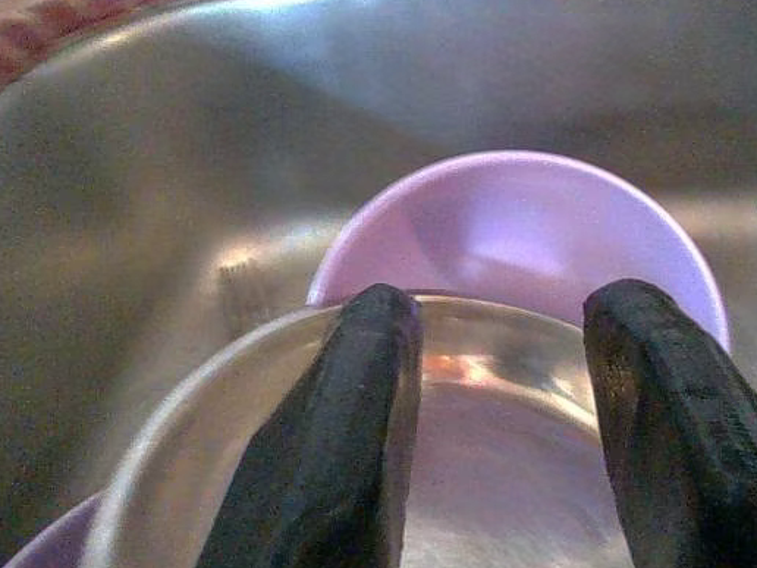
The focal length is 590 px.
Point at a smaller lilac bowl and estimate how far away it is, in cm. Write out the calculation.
Pixel: (527, 231)
Edges: (351, 220), (703, 258)
Apparent size = √((703 − 351)² + (258 − 220)²) = 354 px
Real size ≈ 12.5 cm
Distance = focal length × real size / apparent size = 590 × 12.5 / 354 = 20.8 cm
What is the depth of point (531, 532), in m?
0.153
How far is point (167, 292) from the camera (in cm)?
29.0
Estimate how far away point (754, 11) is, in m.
0.237
